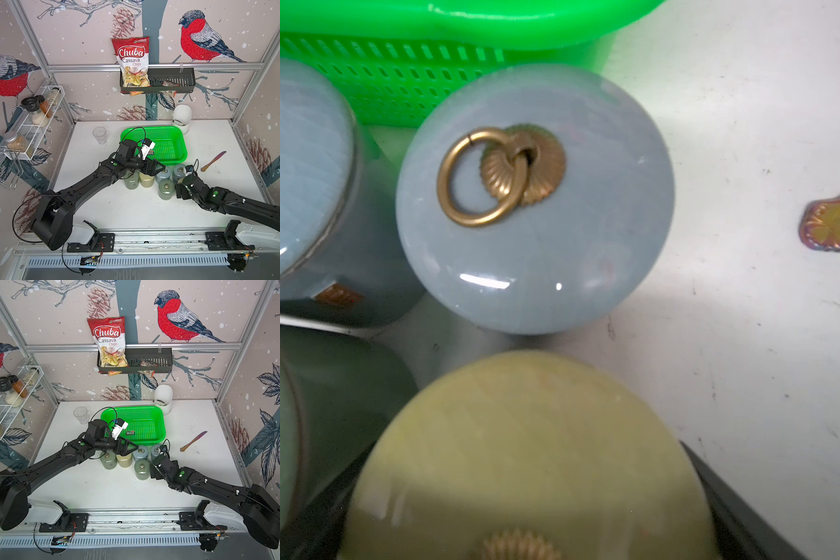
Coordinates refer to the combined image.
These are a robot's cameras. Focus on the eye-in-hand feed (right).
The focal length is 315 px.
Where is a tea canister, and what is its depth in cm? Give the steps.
Position in the image: (531, 436)
Edges: (370, 455), (687, 455)
Span in the image = 687 - 370 = 317 px
Physical span ≈ 6.8 cm
Depth = focal length · physical span / span in the image = 315 · 6.8 / 317 = 6.8 cm
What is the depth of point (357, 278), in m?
0.111
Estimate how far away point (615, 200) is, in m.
0.079
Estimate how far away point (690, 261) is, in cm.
16.6
